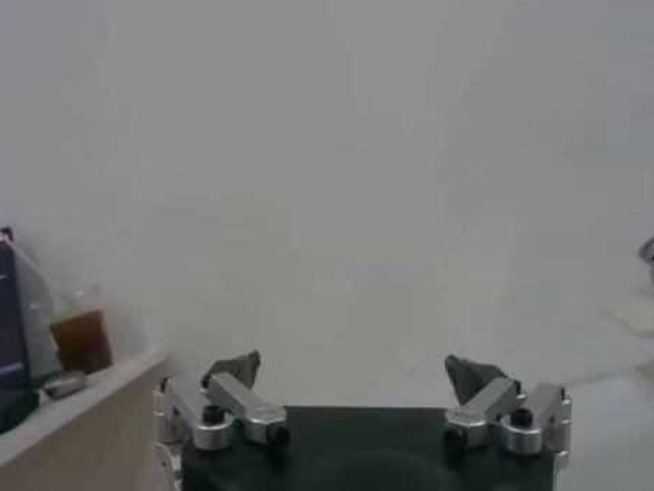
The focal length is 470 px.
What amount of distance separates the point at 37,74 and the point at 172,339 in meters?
0.446

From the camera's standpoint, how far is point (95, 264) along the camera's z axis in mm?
717

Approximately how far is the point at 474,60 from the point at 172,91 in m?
0.423

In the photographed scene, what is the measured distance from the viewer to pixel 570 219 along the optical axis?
24.41 inches

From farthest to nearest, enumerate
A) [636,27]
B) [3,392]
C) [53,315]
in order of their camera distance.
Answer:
1. [53,315]
2. [636,27]
3. [3,392]

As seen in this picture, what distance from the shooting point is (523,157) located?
62.2cm

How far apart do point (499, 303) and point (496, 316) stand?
1.8 cm

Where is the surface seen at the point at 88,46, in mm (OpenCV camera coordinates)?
(-351, -293, 697)

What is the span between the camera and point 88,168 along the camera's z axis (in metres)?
0.709

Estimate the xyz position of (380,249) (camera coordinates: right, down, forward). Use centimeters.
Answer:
(7.5, 0.6, 65.7)

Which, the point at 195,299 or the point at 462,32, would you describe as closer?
the point at 462,32

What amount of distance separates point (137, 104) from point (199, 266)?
0.254 metres

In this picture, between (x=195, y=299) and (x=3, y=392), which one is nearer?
(x=3, y=392)

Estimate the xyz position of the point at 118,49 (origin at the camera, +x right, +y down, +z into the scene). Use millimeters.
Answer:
(-304, -286, 691)

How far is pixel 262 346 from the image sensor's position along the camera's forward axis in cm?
69.1

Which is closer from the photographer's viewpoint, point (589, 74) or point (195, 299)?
point (589, 74)

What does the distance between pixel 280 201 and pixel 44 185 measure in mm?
370

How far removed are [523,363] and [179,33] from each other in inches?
26.49

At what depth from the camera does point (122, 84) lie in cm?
69.3

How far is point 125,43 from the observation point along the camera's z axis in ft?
2.259

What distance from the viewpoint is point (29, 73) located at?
28.06 inches

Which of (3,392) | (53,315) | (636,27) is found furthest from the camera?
(53,315)

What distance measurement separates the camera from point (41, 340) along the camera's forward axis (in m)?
0.705
